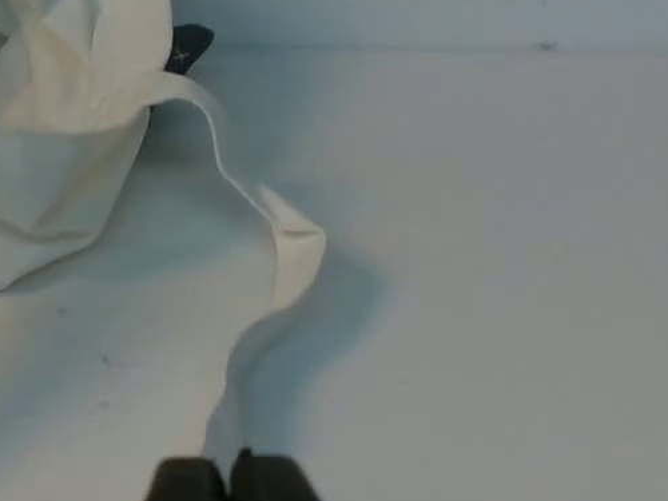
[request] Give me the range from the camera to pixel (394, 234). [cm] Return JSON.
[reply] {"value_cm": 44.1}
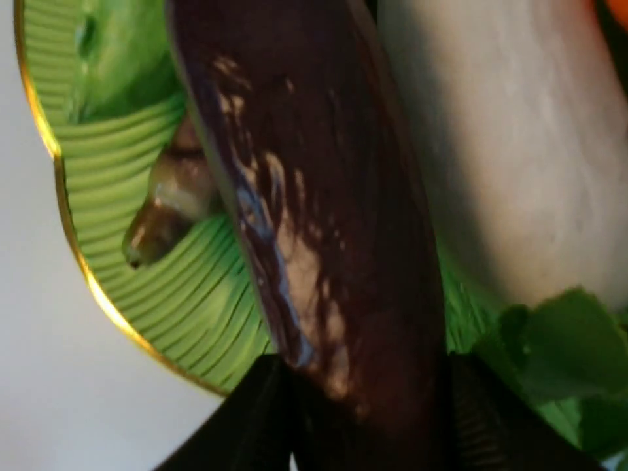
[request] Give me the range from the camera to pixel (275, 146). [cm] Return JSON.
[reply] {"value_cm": 9.9}
